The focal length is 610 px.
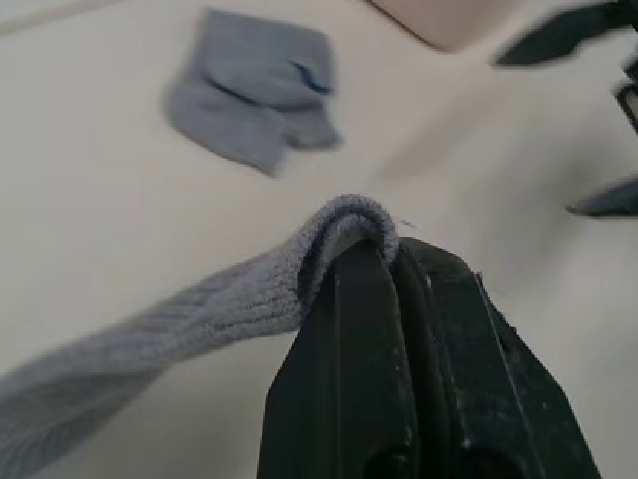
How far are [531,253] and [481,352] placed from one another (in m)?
0.293

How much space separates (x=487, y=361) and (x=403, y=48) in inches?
15.55

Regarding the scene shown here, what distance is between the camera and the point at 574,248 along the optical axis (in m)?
0.356

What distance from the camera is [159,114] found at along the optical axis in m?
0.312

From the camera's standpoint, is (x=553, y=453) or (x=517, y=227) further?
(x=517, y=227)

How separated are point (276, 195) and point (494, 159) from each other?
6.13 inches

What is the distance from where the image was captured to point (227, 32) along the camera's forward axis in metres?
0.355

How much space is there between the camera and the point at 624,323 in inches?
13.19

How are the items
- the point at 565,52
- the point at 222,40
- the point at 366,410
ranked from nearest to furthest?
the point at 366,410, the point at 565,52, the point at 222,40

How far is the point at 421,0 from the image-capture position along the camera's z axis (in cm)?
42.6

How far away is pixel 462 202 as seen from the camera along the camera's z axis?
13.67 inches

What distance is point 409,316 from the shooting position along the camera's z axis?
75 millimetres

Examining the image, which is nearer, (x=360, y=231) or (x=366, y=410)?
(x=366, y=410)

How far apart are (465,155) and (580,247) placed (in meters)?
0.087

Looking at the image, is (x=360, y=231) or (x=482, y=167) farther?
(x=482, y=167)

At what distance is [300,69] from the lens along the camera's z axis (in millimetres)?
354

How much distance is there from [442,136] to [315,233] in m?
0.306

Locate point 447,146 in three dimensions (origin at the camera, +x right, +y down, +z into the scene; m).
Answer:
(0.079, -0.058, 0.373)

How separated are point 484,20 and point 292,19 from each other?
5.69 inches

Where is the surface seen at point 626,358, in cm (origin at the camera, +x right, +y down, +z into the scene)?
(16.3, 6.3, 32.1)

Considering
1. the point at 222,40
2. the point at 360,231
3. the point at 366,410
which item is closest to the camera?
the point at 366,410

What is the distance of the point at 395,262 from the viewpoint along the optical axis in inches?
3.43

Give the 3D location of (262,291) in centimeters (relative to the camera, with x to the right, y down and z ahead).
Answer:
(-0.9, 0.8, 9.3)
